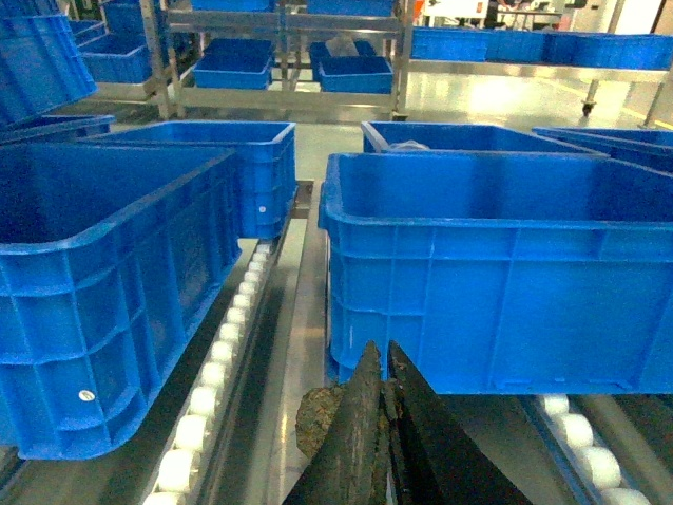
[INFO] farthest of pixel column 585, row 323 and pixel column 456, row 427: pixel column 585, row 323
[INFO] pixel column 456, row 427 ↔ pixel column 192, row 139 distance (centimeters): 111.0
[INFO] nearer the camera, pixel column 192, row 139 or pixel column 647, row 294: pixel column 647, row 294
[INFO] nearest pick (pixel column 390, row 431, pixel column 350, row 276): pixel column 390, row 431
[INFO] depth to pixel column 426, row 229 (centimeters): 30.6
